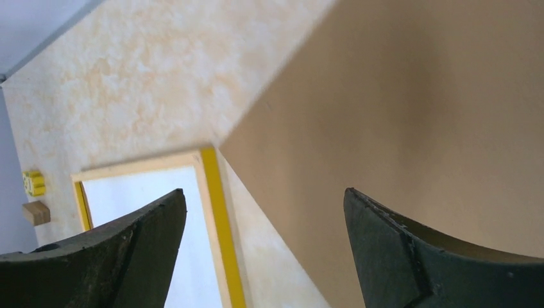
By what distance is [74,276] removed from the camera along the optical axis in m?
0.062

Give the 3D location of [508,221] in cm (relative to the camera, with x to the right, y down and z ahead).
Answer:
(14.8, 4.1, 17.1)

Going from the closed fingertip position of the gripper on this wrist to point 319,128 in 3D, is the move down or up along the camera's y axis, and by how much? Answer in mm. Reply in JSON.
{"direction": "up", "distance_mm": 43}

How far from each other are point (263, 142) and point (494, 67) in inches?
6.96

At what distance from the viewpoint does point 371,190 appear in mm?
213

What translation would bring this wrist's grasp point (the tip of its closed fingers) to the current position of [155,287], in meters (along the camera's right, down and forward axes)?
(-0.042, 0.031, -0.042)

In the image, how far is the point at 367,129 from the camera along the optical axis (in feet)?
0.687

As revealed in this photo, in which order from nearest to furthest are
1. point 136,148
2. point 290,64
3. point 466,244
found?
point 466,244, point 290,64, point 136,148

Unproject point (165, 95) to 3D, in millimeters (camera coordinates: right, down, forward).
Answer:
(-129, -73, 332)

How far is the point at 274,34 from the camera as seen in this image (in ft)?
0.790

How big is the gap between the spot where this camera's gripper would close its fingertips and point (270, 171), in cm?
11.5

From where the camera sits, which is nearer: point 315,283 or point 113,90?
point 315,283

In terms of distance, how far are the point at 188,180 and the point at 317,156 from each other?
0.162 metres

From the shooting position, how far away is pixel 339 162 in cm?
22.6

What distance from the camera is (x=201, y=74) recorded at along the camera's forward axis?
294 millimetres

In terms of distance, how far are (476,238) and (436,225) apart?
0.077 ft

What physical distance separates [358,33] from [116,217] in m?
0.423

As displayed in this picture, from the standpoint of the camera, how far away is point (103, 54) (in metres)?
0.393

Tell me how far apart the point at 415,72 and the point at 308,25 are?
0.091 meters

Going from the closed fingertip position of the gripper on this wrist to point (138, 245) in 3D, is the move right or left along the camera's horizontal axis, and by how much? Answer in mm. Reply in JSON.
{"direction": "left", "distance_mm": 41}

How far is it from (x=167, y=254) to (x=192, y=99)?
219mm

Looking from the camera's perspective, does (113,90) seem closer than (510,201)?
No

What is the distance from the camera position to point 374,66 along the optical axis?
20.0 cm

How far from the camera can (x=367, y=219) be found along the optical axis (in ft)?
0.372

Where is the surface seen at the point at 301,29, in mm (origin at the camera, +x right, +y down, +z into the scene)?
(24, -103, 226)

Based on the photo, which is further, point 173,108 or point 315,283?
point 173,108

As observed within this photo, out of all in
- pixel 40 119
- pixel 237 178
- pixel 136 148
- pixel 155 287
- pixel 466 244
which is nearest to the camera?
pixel 466 244
